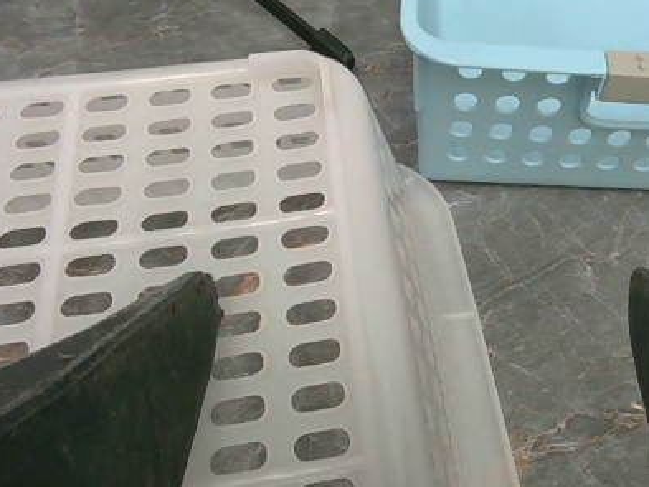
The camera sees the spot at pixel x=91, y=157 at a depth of 17.9 centimeters.
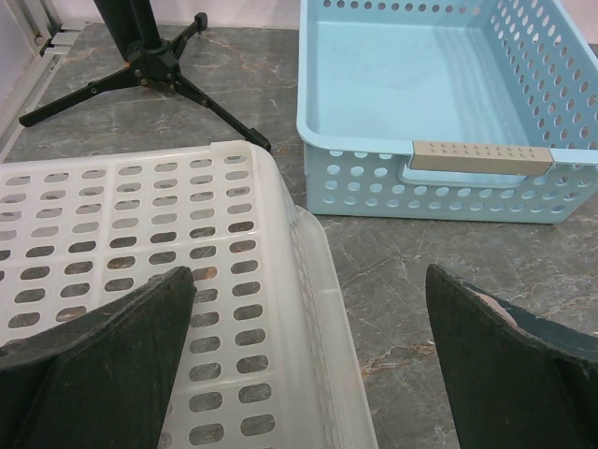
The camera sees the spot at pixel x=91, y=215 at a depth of 16.9 centimeters.
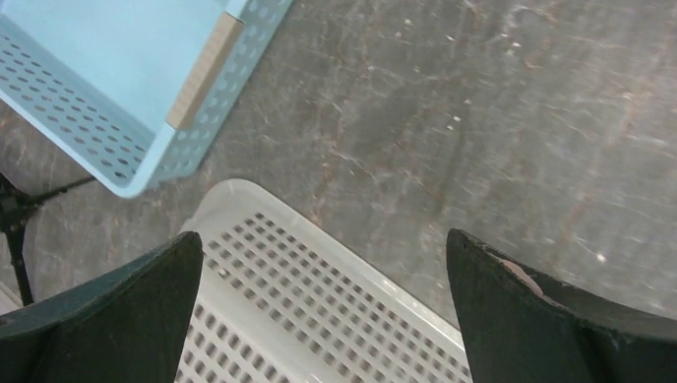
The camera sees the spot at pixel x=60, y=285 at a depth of 42.2 centimeters.
